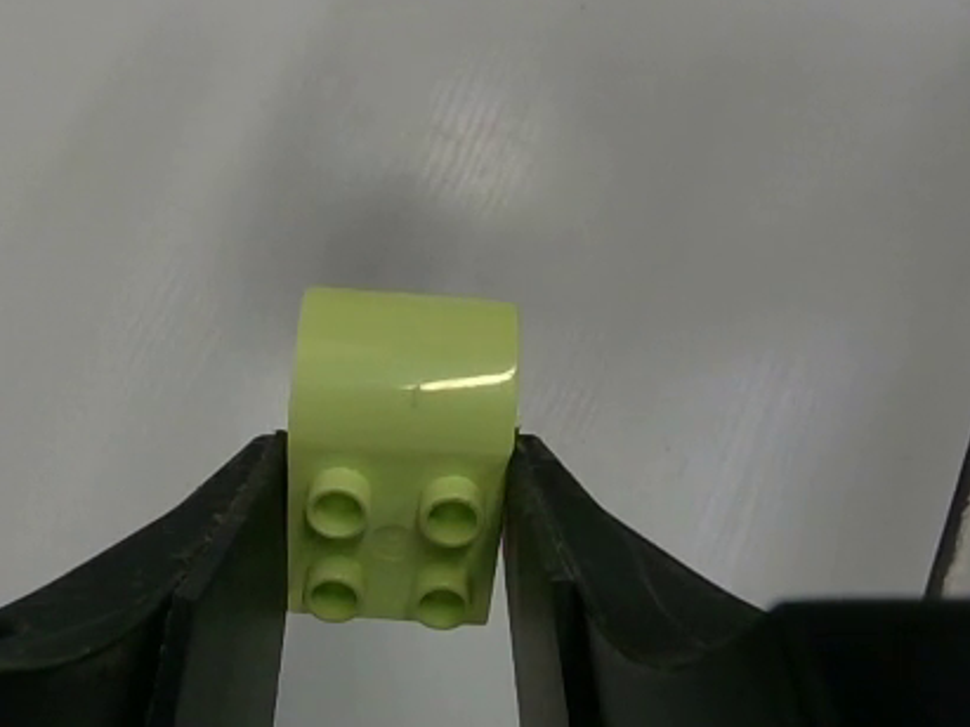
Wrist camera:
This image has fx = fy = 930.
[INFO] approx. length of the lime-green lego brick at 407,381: 48 millimeters
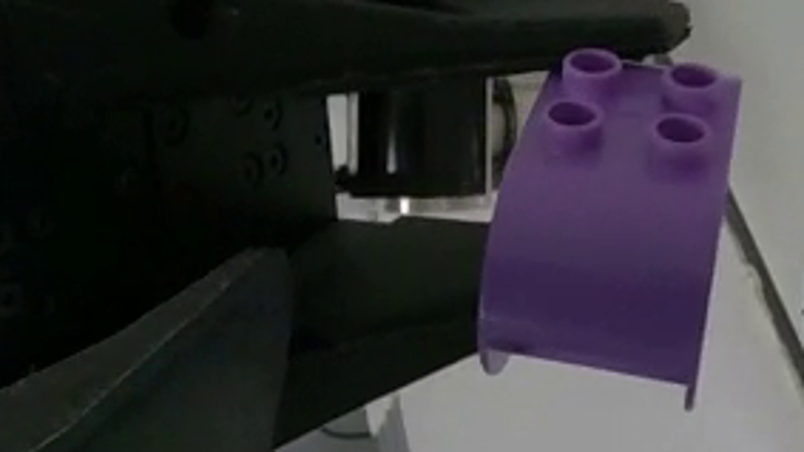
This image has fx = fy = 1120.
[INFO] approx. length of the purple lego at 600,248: 47 millimeters
